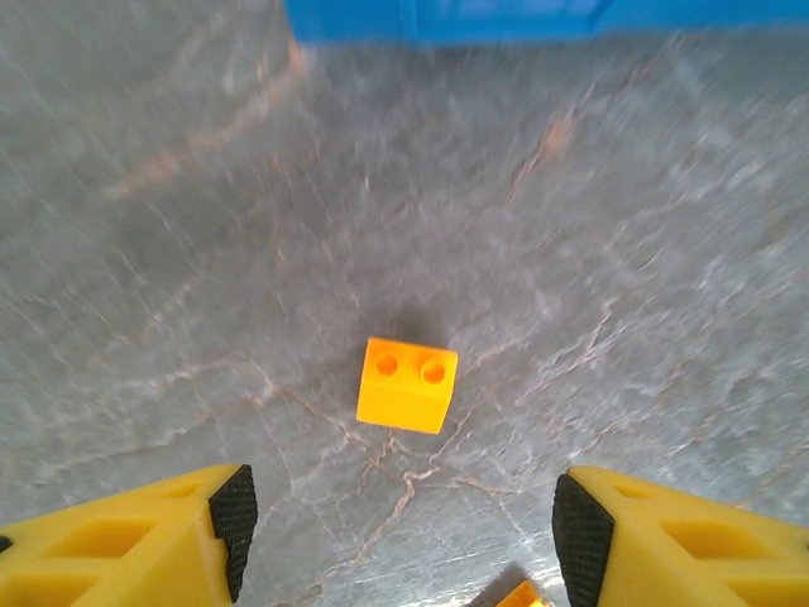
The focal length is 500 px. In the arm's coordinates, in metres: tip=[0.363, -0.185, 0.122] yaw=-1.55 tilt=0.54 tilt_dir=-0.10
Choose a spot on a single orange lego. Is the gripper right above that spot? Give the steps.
Single orange lego: at (406, 385)
Going straight down, the gripper lands at: (391, 422)
Gap right in the picture ~ 0.005 m
Gap up in the picture ~ 0.014 m
Picture right, in the arm's axes = (cos(yaw), sin(yaw)) = (cos(-1.55), sin(-1.55)) = (0.021, -1.000)
Picture up, in the arm's axes = (-sin(yaw), cos(yaw)) = (1.000, 0.021)
Move = gap right * picture right + gap up * picture up = 0.005 * (0.021, -1.000) + 0.014 * (1.000, 0.021) = (0.014, -0.005) m
New position = tip + move = (0.363, -0.185) + (0.014, -0.005) = (0.377, -0.190) m
Length of the move = sqrt(0.014**2 + (-0.005)**2) = 0.015 m
Lined up (within 0.02 m)? 0.015 < 0.02, so yes
